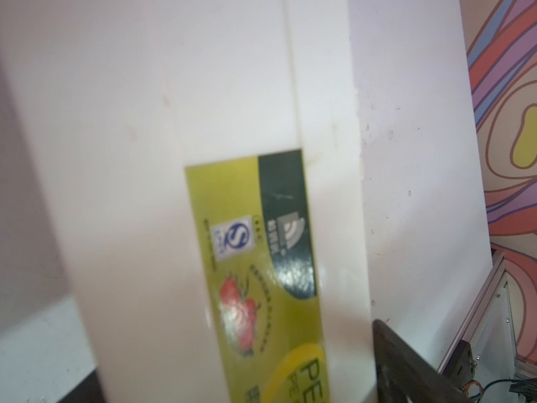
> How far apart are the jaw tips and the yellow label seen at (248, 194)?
6.5 centimetres
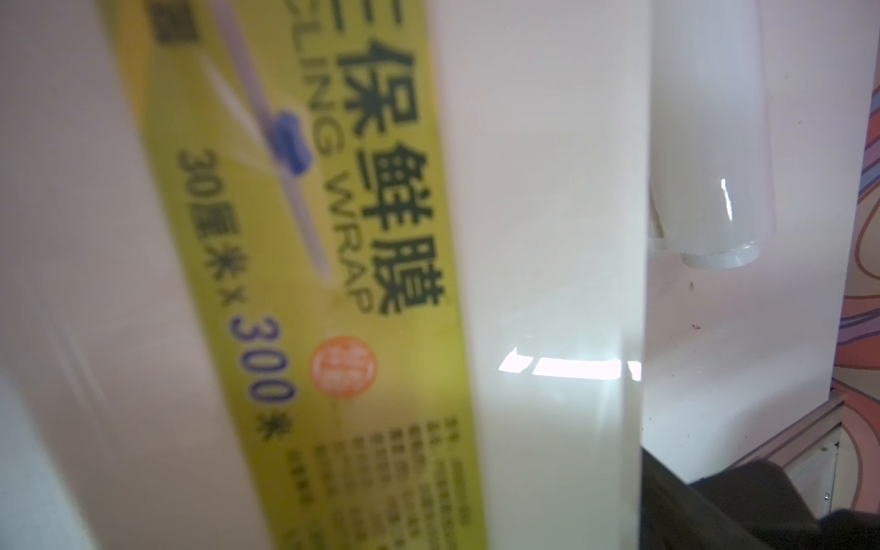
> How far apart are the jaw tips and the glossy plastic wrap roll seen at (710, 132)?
19.8 centimetres
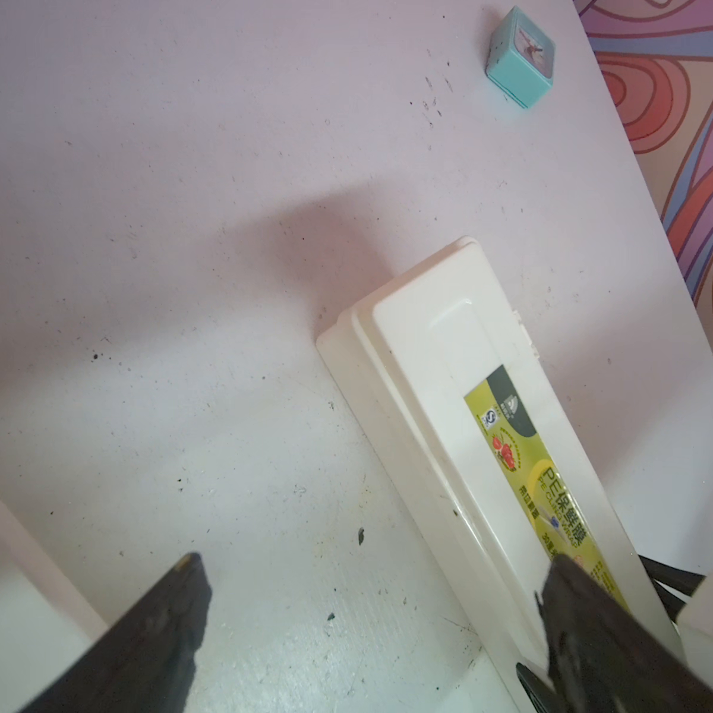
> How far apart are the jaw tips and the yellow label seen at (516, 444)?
13.7 centimetres
